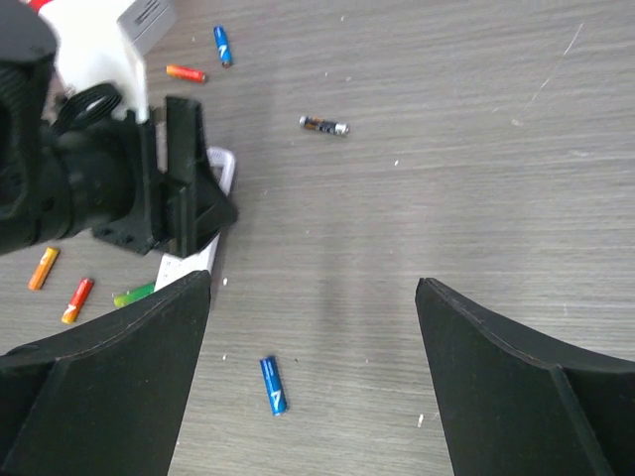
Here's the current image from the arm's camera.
Along the approach direction, how far must the gripper still advance to reach the dark battery @ <310, 123>?
Options: 36.1 cm | 20.4 cm
20.4 cm
Give me the range from the camera to the orange battery @ <50, 257>.
Options: 72.0 cm | 139.9 cm | 37.1 cm | 19.1 cm
37.1 cm
From the wrist camera view, is the orange battery @ <50, 257> on the gripper's left side?
Options: No | Yes
Yes
Sideways distance, fingertips to the dark battery @ <310, 123>? Answer in cm.
0.6 cm to the left.
